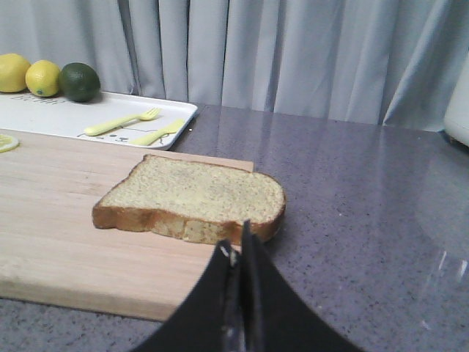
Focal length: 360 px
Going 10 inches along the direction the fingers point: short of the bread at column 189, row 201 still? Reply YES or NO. NO
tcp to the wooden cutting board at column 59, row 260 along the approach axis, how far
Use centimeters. 10.0 centimeters
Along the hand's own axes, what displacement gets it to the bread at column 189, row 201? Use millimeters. 39 millimeters to the left / 56 millimeters down / 163 millimeters forward
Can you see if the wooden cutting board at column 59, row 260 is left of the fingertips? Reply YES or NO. YES
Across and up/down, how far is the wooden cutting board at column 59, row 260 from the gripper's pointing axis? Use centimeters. 11.5 centimeters to the left / 6.8 centimeters down
